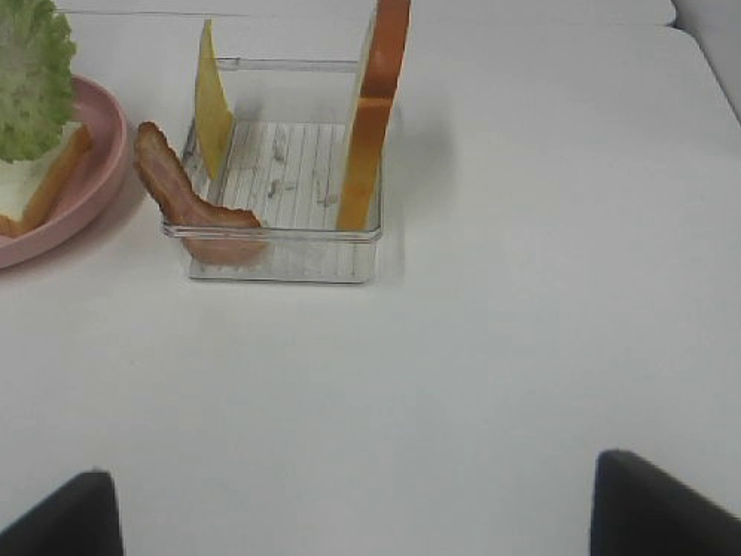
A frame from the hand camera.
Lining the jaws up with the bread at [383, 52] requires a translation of 2.9 centimeters to the right and 6.3 centimeters up.
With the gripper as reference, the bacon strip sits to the left.
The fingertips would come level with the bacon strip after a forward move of 33.9 centimeters.
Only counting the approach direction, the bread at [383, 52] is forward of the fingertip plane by 34.9 centimeters.
